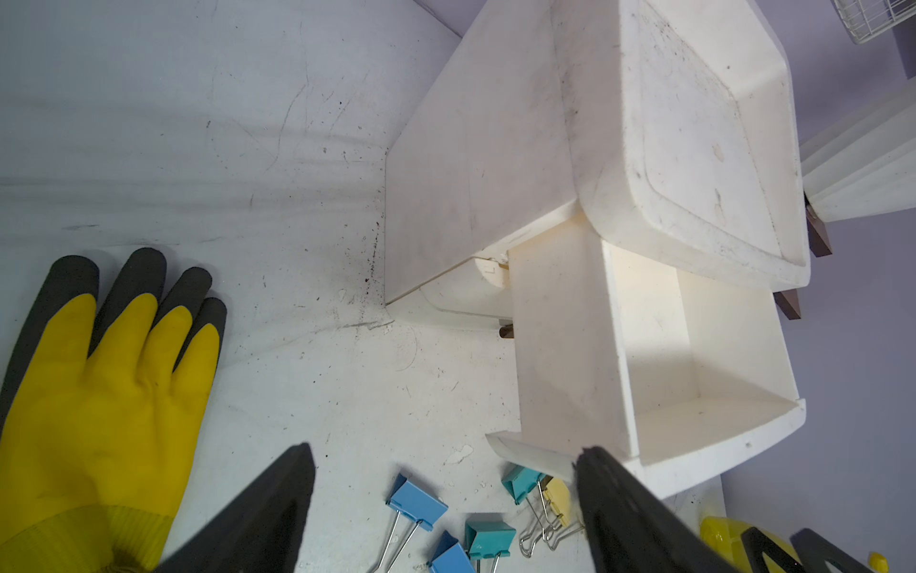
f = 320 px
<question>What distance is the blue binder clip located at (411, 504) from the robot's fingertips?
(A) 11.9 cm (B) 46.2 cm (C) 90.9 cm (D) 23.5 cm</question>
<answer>(D)</answer>
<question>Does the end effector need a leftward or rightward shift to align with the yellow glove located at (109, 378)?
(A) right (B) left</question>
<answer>(B)</answer>
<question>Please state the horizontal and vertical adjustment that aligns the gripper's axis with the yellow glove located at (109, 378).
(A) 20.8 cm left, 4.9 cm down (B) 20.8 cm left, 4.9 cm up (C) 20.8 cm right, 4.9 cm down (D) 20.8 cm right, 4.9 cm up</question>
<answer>(A)</answer>
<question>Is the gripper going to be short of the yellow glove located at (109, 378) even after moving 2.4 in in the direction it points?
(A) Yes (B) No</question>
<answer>(A)</answer>
